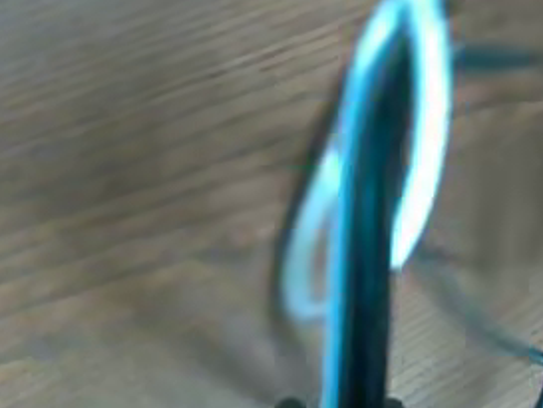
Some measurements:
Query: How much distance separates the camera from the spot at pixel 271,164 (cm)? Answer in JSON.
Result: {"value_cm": 30.7}
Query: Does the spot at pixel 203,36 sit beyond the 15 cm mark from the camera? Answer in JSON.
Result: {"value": true}
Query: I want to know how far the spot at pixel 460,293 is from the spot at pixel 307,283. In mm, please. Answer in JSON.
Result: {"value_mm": 72}
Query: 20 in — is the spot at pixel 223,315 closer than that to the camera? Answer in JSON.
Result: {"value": true}
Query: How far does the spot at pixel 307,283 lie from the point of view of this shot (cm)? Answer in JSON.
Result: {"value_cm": 29.2}
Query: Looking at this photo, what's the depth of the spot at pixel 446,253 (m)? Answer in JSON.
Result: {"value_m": 0.299}
